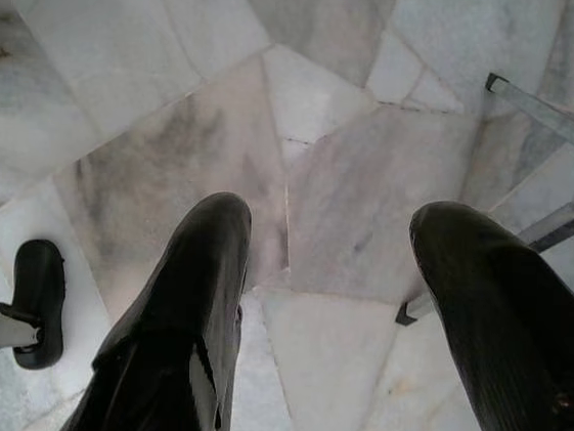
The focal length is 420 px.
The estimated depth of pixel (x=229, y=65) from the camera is 65 cm.
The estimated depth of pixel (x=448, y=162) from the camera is 68 cm.
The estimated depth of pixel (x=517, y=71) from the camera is 69 cm.
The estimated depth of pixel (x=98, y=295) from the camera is 63 cm.
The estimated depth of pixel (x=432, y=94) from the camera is 68 cm.
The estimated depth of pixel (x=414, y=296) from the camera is 68 cm.
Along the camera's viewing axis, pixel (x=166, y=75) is 64 cm out.
